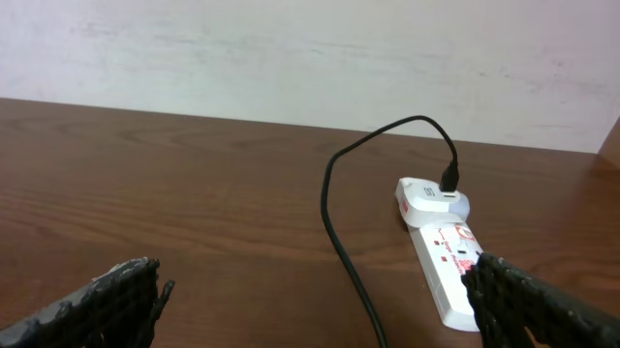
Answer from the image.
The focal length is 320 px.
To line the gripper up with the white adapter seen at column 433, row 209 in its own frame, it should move 13.1 cm to the right and 10.0 cm down.
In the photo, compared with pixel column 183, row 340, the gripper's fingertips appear higher.
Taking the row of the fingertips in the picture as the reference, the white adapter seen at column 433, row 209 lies above it.
